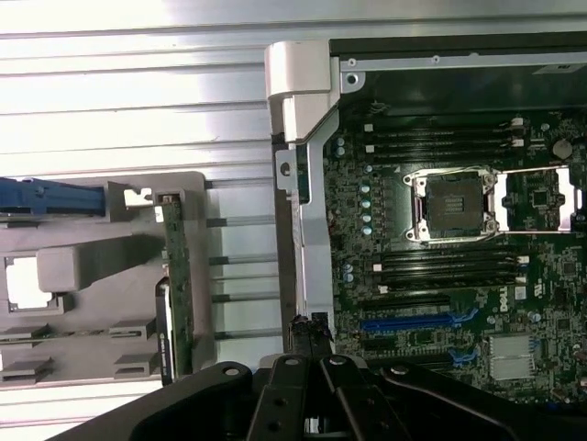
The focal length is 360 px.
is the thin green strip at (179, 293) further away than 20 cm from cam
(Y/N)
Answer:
Y
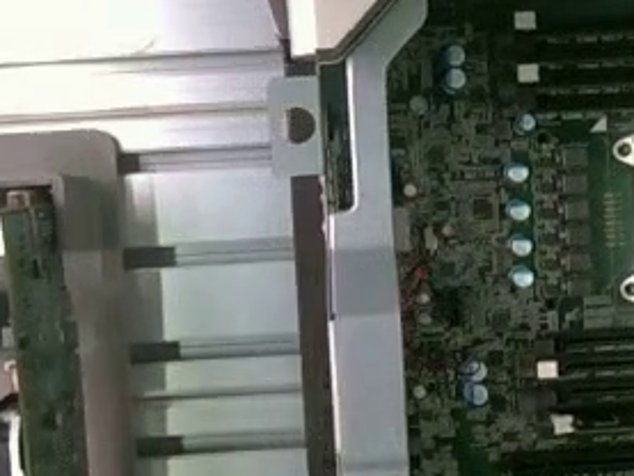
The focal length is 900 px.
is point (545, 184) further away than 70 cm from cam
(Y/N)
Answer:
N
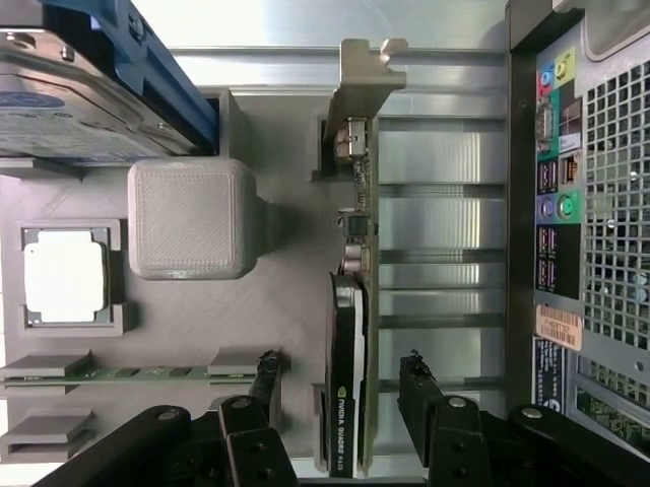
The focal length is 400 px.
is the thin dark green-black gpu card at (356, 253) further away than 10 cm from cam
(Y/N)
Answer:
Y
